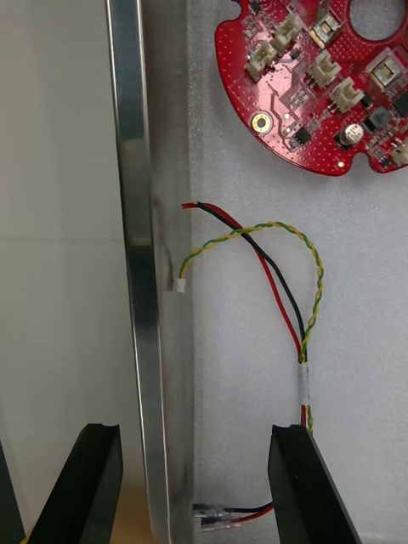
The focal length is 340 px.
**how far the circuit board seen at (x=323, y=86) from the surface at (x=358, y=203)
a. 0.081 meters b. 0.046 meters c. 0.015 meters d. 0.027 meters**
b.

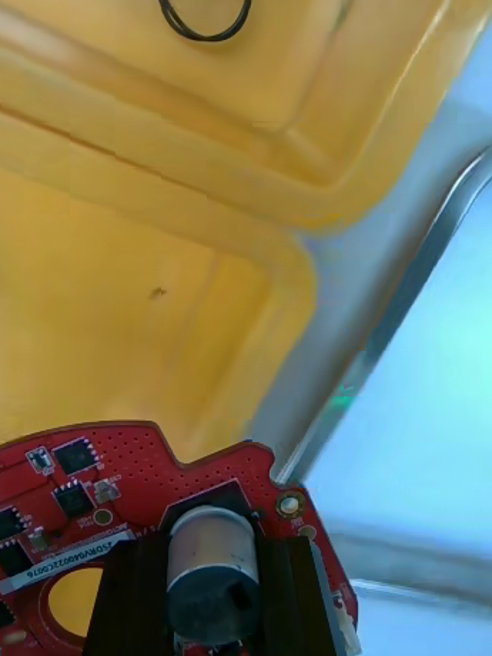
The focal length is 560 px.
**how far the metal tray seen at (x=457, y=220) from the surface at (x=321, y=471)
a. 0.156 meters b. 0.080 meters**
a.

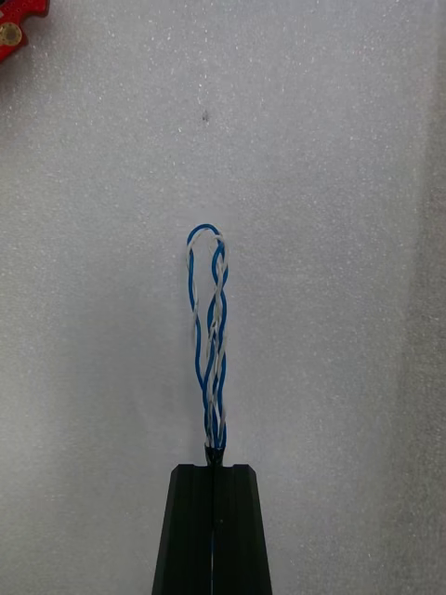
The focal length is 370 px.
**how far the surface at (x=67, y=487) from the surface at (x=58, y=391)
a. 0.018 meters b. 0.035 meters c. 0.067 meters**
b.

